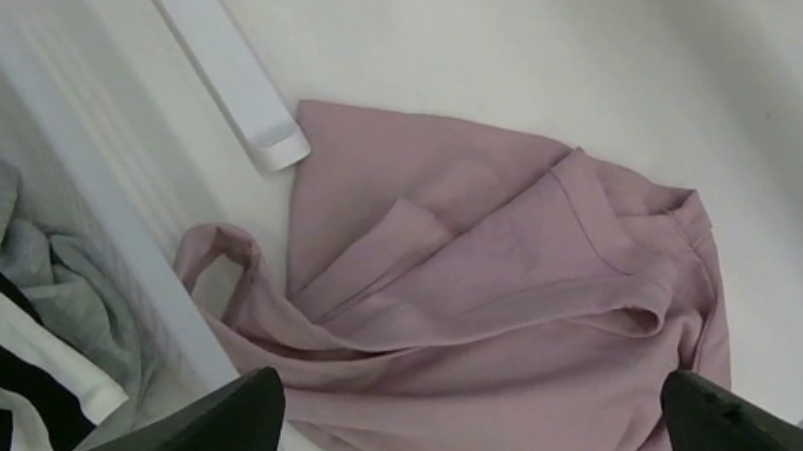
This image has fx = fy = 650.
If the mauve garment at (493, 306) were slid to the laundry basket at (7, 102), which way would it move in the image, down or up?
up
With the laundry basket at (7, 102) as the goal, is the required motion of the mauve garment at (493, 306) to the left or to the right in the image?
left
